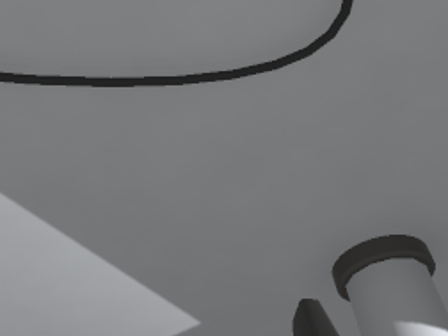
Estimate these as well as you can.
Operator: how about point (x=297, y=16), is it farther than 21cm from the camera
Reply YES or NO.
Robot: YES
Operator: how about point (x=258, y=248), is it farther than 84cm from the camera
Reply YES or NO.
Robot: NO
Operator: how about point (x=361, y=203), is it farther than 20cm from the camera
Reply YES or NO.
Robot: YES
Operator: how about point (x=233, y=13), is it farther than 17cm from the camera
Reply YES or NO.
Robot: YES
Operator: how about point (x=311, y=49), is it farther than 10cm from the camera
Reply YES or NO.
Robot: YES
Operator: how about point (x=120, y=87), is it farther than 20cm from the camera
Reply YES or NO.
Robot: YES
